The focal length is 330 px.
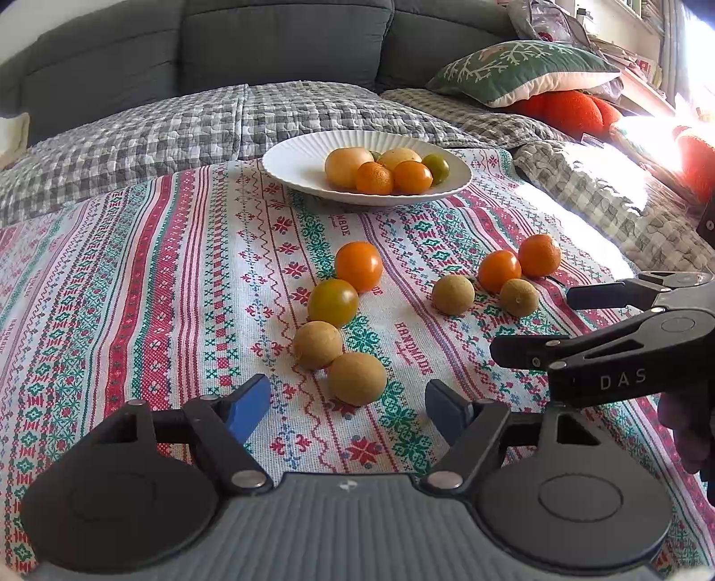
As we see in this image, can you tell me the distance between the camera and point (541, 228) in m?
0.301

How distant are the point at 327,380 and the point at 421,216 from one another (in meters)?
0.180

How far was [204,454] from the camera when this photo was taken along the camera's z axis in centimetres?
7.0

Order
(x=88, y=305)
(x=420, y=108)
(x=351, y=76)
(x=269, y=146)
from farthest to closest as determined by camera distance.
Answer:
(x=351, y=76)
(x=420, y=108)
(x=269, y=146)
(x=88, y=305)

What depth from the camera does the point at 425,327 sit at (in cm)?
20.0

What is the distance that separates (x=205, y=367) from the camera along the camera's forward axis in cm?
16.4

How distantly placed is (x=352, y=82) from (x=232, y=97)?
1.204 feet

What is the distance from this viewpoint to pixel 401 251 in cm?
25.9

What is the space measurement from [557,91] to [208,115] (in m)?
0.674

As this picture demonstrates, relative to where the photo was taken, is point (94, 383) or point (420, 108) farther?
point (420, 108)

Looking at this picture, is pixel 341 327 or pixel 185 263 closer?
pixel 341 327

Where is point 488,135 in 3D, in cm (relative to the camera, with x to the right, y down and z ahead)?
(23.1, -27.9, 45.8)

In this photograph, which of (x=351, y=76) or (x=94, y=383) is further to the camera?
(x=351, y=76)

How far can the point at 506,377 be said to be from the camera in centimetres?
17.3

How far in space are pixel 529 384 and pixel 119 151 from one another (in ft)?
1.695

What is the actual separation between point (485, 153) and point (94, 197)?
21.24 inches

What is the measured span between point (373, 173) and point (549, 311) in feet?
0.623

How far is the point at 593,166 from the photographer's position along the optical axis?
13.91 inches

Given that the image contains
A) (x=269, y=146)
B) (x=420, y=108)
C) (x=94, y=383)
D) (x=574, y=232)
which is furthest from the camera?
(x=420, y=108)

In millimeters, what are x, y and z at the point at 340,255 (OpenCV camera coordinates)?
(-5, -33, 219)

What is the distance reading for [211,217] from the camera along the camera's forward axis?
0.282 meters

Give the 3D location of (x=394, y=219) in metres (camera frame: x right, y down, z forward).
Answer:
(0.041, -0.074, 0.277)

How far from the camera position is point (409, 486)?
0.058 m
